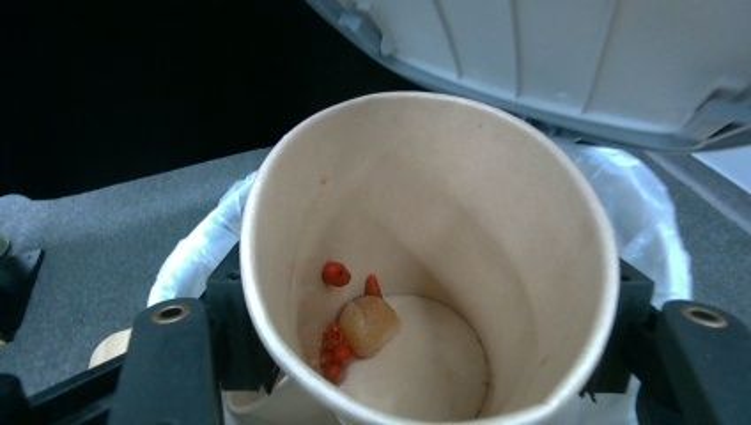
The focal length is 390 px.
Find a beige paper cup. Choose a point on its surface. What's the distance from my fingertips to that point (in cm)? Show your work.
Where the fingertips would meet: at (404, 234), depth ~ 11.2 cm
Beige paper cup: at (415, 188), depth ~ 12.3 cm
Forward = object depth - fingertip depth = 12.3 - 11.2 = 1.1 cm
Right of the fingertips ~ 0.4 cm
Down from the fingertips ~ -1.4 cm
Straight-line distance = sqrt(forward**2 + right**2 + down**2) = sqrt(1.1**2 + 0.4**2 + (-1.4)**2) = 1.8 cm
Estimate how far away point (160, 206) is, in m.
1.420
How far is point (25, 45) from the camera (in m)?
0.889
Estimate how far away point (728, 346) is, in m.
0.057
